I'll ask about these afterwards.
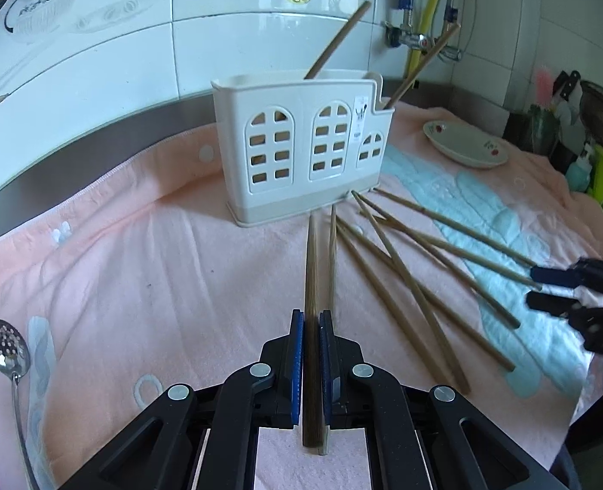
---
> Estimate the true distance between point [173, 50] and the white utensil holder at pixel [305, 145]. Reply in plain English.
About 0.218 metres.
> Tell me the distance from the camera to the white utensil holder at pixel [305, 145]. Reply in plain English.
Maybe 0.233 metres.
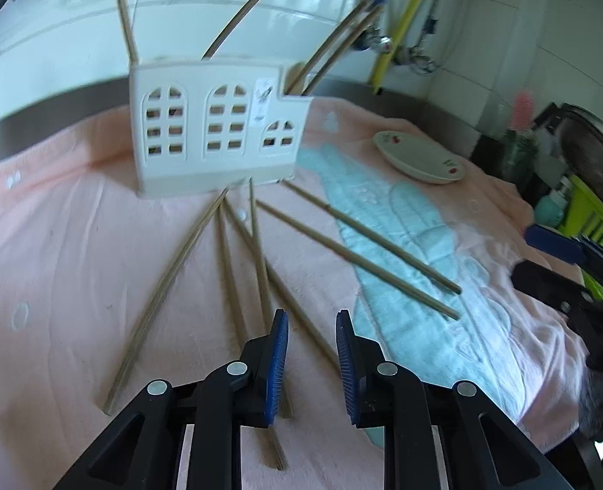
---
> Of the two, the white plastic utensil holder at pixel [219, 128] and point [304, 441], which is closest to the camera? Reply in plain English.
The nearer one is point [304, 441].
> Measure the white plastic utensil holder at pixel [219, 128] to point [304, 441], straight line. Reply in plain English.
0.263 metres or so.
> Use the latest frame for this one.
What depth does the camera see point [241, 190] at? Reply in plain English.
That's 0.284 metres.
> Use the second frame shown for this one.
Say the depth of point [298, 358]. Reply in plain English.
Its depth is about 0.162 metres.
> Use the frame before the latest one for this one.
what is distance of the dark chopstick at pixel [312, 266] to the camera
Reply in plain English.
Around 0.225 metres.
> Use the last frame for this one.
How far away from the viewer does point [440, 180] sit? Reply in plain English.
I'd estimate 0.389 metres.
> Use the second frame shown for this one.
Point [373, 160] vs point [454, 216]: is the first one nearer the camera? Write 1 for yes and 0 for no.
0
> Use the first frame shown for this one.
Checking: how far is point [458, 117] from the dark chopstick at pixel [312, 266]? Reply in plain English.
Looks like 0.615 metres.
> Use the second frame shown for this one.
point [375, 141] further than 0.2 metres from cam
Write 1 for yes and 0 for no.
1
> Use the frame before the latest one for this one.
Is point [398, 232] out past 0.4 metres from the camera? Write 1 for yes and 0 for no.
0
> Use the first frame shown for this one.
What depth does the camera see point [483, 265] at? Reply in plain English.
It's roughly 0.234 metres from the lens.
